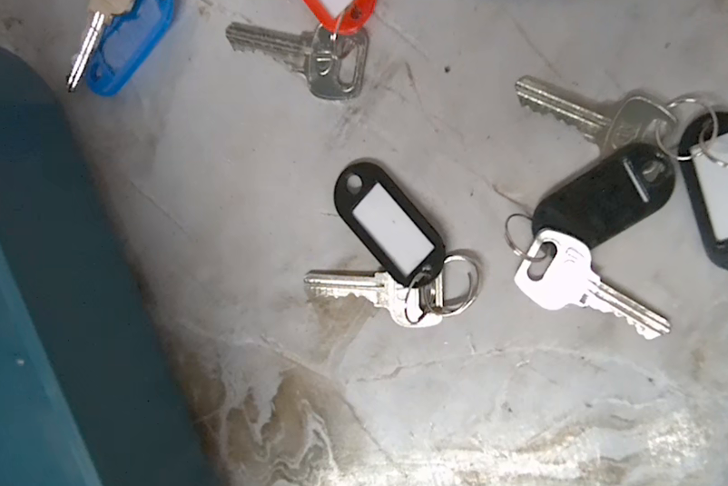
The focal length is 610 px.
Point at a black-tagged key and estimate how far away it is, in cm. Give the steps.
Pixel: (373, 205)
Edges: (342, 170), (434, 277)
Size in the image = √((434 - 342)² + (277 - 170)²) = 141 px
Physical size ≈ 4.8 cm
Depth = focal length · physical size / size in the image = 610 · 4.8 / 141 = 20.8 cm
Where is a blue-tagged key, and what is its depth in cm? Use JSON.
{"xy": [132, 34], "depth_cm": 22.2}
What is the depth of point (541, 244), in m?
0.207
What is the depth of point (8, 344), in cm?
25.6
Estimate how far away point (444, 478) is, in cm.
23.0
